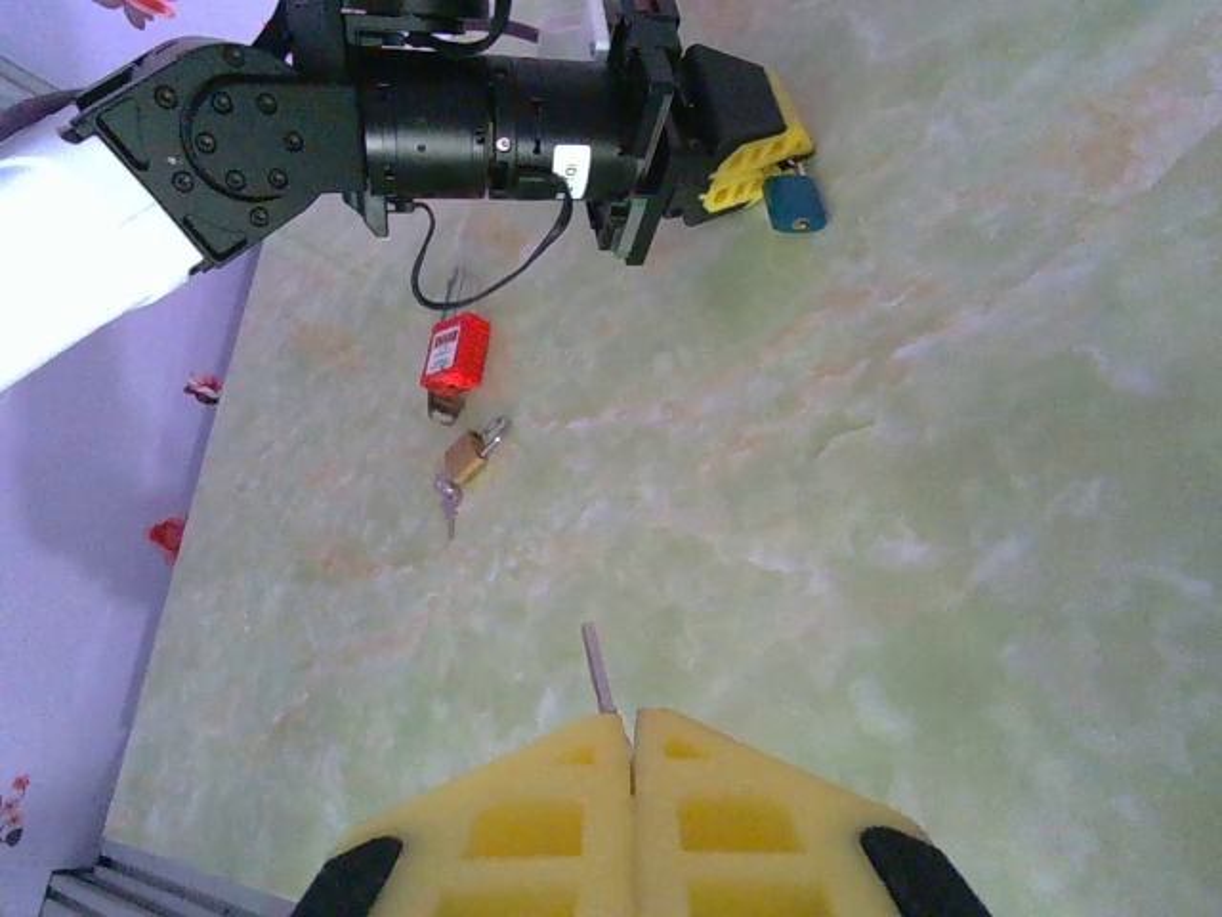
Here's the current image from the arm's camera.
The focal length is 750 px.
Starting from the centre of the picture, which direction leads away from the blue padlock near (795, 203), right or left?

left

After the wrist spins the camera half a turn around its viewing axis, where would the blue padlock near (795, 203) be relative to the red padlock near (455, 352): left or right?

left

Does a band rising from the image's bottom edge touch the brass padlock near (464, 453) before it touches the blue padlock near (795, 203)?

yes

